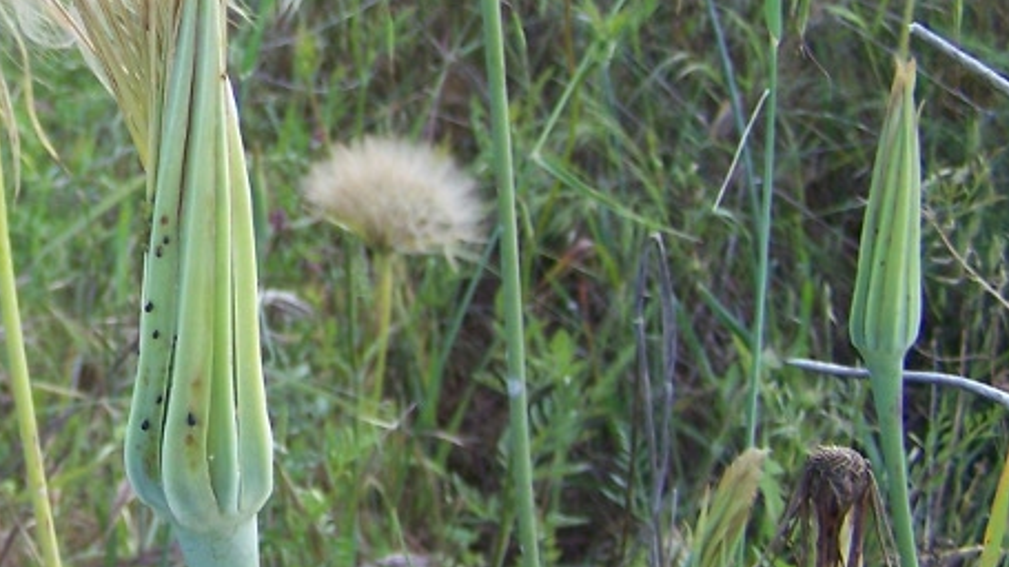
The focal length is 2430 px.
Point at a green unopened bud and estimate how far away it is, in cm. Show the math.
Location: (892, 235)
Edge pixels: (881, 362), (905, 60)
Apparent size = √((905 - 881)² + (362 - 60)²) = 303 px
True size ≈ 6.1 cm
Depth = focal length · true size / apparent size = 2430 · 6.1 / 303 = 48.9 cm
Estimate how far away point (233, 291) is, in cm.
42.7
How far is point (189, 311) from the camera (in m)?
0.43
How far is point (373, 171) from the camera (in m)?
0.80
